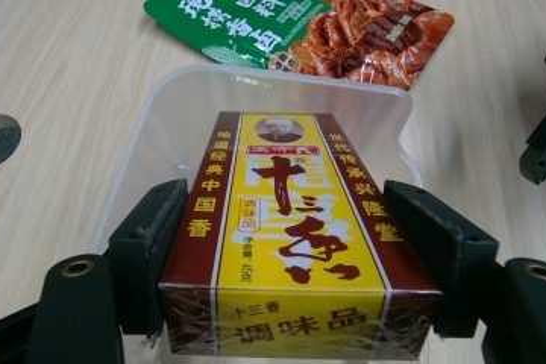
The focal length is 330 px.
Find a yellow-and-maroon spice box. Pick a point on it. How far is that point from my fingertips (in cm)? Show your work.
Where the fingertips would meet: pixel (286, 200), depth: about 11.2 cm
Yellow-and-maroon spice box: pixel (298, 279), depth: about 7.1 cm
Ahead = object depth - fingertip depth = 7.1 - 11.2 = -4.1 cm
Right of the fingertips: about -0.1 cm
Down from the fingertips: about 1.5 cm
Straight-line distance = sqrt(ahead^2 + right^2 + down^2) = sqrt((-4.1)^2 + (-0.1)^2 + 1.5^2) = 4.4 cm
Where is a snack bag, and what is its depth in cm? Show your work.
Position in the image: (361, 41)
Opposite edges: (188, 44), (439, 44)
Apparent size = 439 - 188 = 251 px
Physical size: about 21.4 cm
Distance from the camera = focal length * physical size / apparent size = 330 * 21.4 / 251 = 28.1 cm
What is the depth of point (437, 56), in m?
0.28
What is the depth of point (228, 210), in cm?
9.0
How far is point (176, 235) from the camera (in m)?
0.08
